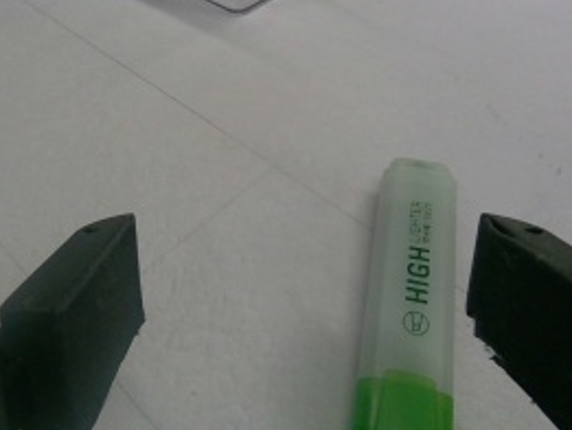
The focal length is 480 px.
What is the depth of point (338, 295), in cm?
15.4
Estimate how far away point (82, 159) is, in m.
0.192
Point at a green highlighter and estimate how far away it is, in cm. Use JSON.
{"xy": [404, 404], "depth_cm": 11.8}
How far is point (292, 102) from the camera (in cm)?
21.1
